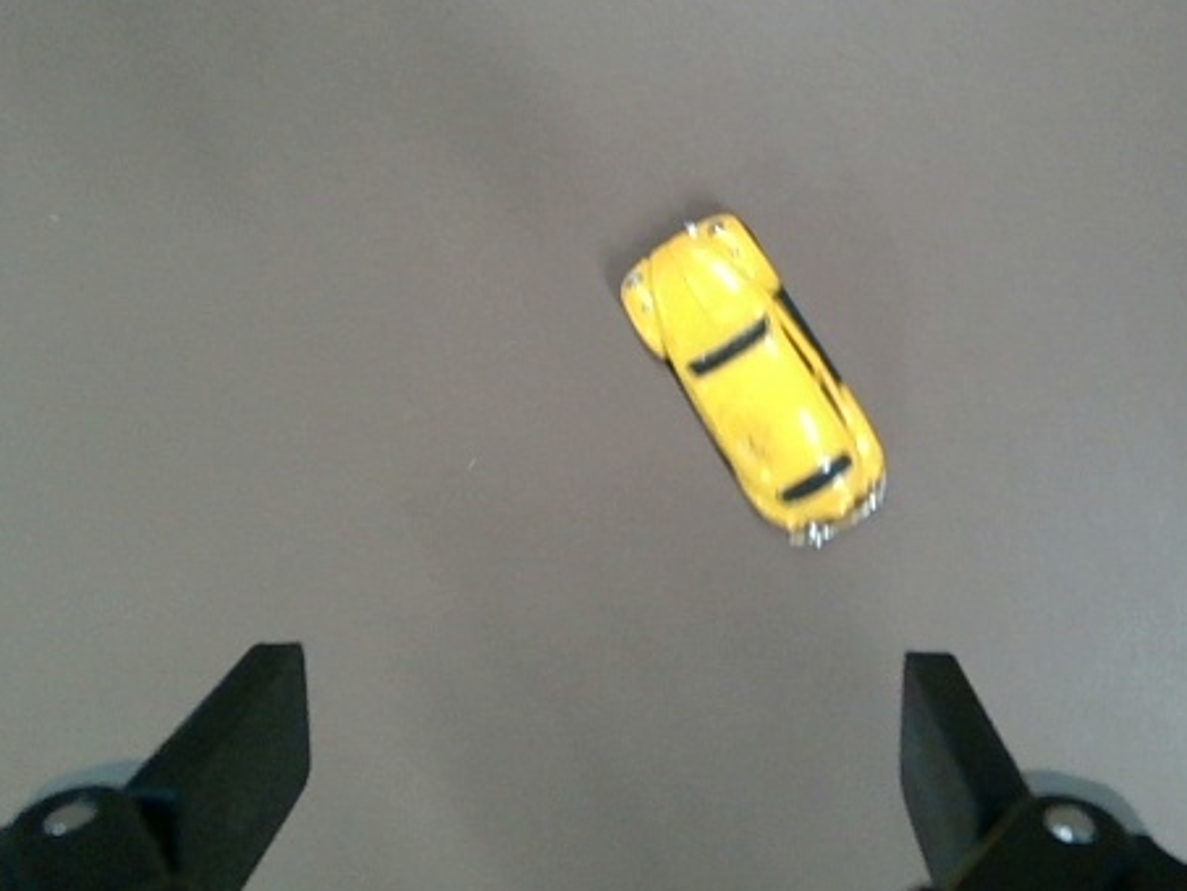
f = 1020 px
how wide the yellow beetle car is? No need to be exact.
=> 4 cm
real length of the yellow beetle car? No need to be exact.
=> 11 cm
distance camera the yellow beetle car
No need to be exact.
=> 30 cm
